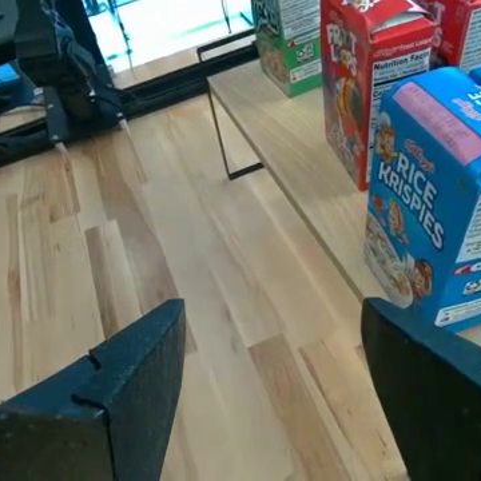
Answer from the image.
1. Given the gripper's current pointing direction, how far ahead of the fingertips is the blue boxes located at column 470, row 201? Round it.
~6 centimeters
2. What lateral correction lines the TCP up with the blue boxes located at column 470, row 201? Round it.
8 centimeters to the right
